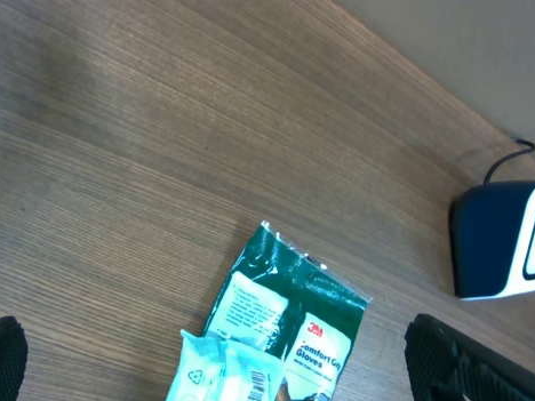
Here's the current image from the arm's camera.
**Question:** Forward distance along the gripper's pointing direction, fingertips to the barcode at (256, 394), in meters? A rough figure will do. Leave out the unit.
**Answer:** 0.10

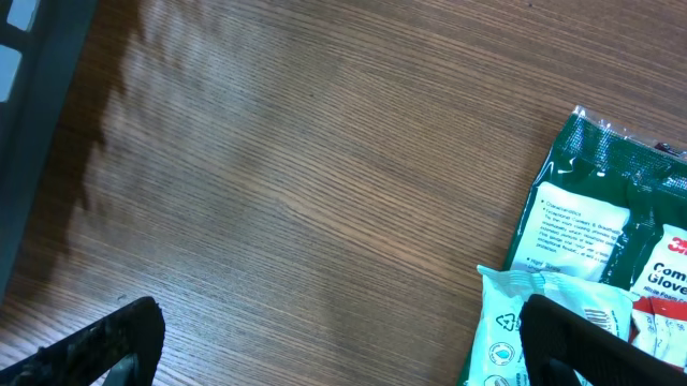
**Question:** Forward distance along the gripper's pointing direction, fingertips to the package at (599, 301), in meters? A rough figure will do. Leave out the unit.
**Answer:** 0.07

